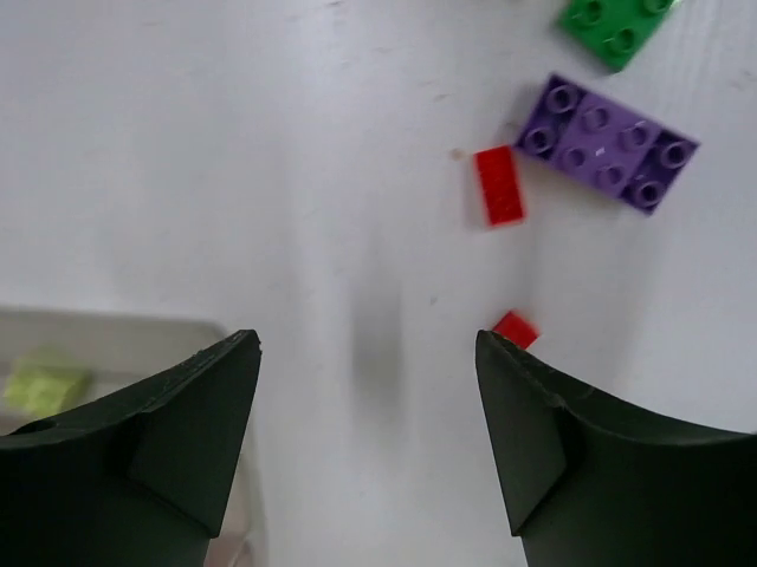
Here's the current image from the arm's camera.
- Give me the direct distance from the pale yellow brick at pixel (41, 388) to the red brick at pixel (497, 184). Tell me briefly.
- Roughly 269 millimetres.
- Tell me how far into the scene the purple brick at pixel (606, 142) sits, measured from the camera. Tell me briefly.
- Estimated at 176 millimetres.
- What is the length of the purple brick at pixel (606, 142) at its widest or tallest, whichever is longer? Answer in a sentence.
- I'd put the purple brick at pixel (606, 142) at 62 millimetres.
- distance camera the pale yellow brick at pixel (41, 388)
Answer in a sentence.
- That's 259 millimetres.
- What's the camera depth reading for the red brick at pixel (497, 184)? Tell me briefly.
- Looks like 195 millimetres.
